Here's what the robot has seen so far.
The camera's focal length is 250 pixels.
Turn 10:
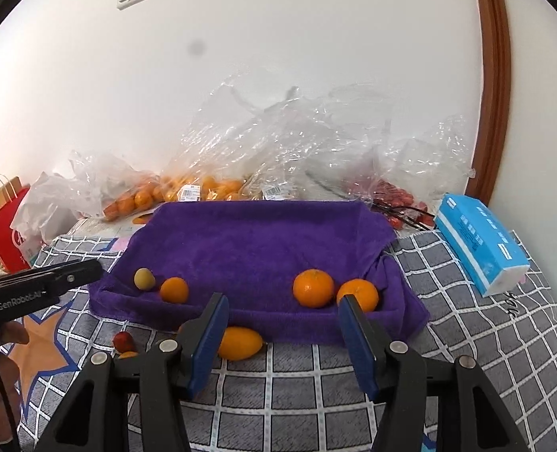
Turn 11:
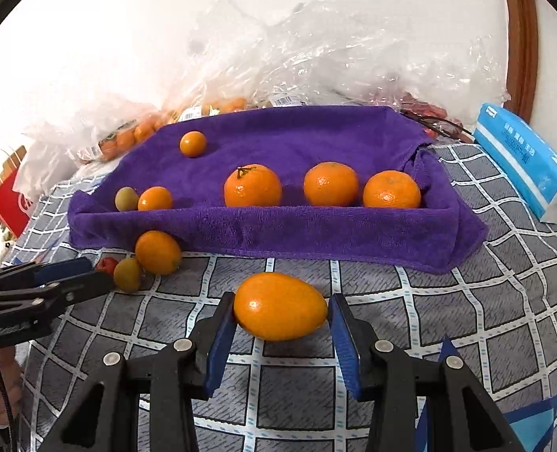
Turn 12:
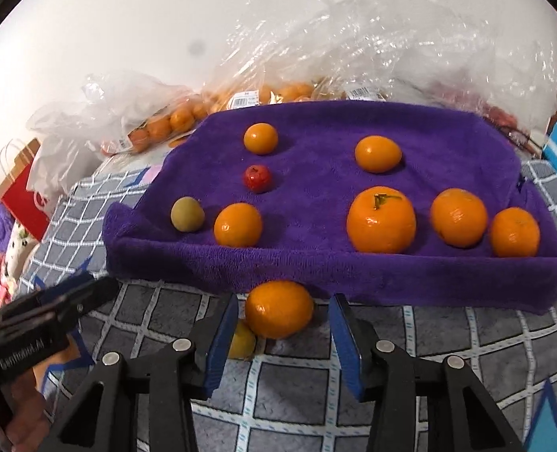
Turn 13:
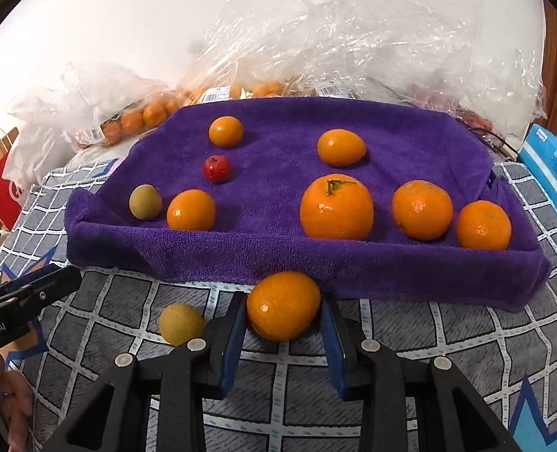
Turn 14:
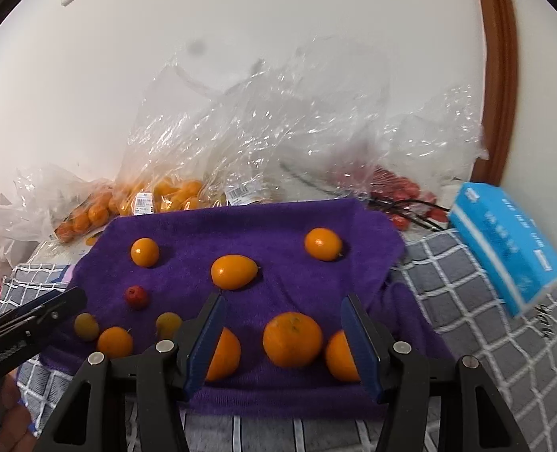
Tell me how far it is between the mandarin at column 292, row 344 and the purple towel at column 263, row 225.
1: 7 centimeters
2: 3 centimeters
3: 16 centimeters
3
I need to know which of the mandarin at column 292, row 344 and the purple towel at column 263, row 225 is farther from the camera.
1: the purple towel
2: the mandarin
1
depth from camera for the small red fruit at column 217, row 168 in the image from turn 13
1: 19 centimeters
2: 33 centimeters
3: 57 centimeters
1
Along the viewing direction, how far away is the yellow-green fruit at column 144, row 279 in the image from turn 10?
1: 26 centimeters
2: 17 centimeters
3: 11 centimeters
1
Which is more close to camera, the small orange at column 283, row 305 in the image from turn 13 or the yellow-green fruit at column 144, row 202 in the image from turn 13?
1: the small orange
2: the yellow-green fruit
1
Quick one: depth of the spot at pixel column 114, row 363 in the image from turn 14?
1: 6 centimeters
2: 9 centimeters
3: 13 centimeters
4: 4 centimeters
1
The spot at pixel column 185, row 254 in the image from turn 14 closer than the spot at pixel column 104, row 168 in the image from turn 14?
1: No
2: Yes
2
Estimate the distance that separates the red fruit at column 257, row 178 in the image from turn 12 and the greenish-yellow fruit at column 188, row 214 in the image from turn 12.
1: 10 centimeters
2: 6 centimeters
2
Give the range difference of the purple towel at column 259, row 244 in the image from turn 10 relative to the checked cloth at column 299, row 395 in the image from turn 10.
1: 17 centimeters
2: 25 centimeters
1
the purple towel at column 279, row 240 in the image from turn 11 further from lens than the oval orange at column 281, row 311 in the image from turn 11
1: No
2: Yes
2
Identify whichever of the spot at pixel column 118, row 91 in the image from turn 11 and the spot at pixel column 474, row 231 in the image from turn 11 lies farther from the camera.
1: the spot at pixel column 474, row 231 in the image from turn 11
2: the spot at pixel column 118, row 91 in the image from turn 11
2
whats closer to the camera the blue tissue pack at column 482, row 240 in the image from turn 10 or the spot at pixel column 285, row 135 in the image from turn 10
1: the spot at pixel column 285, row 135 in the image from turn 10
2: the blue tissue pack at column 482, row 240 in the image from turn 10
2
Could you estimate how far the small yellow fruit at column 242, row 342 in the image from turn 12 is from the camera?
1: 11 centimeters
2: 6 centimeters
1
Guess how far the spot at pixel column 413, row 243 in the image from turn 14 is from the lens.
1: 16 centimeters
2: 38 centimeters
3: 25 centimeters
3
